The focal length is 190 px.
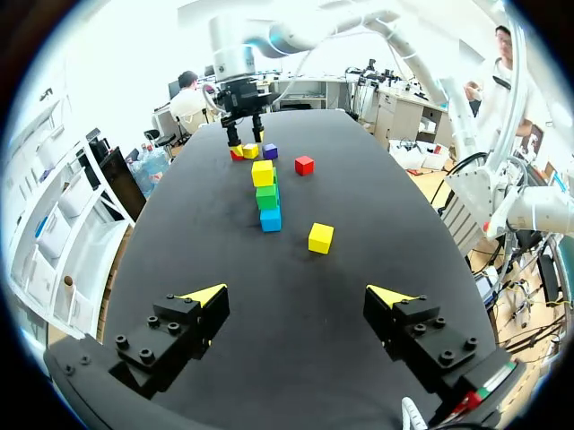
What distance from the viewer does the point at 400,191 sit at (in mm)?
379

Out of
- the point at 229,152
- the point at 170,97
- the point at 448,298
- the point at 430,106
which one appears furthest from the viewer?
the point at 170,97

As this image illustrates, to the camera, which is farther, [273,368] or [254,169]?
[254,169]

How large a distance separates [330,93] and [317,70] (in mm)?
435

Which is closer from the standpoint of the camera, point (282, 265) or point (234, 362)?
point (234, 362)

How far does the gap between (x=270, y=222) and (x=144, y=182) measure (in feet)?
6.987

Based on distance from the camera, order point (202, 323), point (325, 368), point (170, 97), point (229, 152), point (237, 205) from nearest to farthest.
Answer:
point (202, 323) → point (325, 368) → point (237, 205) → point (229, 152) → point (170, 97)

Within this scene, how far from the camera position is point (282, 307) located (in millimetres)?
230

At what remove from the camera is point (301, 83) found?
233.2cm

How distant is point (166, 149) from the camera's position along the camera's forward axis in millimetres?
1922

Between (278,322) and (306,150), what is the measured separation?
0.438 metres

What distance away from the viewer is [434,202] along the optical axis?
4.768 ft

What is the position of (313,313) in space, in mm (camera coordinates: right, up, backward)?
(23, -122, -223)

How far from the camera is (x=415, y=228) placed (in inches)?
12.09

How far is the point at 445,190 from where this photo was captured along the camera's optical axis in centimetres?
158.5

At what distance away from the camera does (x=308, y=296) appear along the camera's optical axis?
0.240m

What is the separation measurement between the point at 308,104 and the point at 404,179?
107.55 inches

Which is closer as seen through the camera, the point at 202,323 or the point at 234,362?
the point at 202,323

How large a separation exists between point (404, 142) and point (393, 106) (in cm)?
44.5

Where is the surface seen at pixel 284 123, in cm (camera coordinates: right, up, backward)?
(-4.2, 37.0, -66.0)

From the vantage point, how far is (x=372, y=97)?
1933mm

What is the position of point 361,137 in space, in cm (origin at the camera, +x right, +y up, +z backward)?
(22.2, 27.5, -56.6)

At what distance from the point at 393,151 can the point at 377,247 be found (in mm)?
1870
